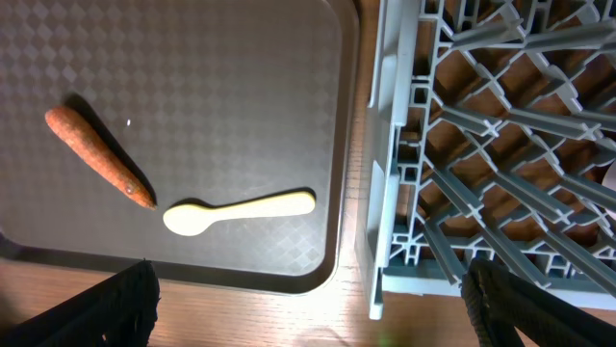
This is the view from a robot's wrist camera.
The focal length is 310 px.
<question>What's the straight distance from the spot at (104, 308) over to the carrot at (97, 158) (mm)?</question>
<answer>266 mm.</answer>
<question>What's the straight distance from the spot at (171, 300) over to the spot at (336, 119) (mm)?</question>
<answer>282 mm.</answer>
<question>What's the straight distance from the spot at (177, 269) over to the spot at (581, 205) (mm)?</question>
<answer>401 mm.</answer>
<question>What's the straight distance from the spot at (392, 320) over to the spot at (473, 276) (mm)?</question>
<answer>288 mm.</answer>
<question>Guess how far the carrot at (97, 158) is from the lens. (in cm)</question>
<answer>29.1 cm.</answer>
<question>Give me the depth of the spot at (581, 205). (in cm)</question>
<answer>27.5 cm.</answer>
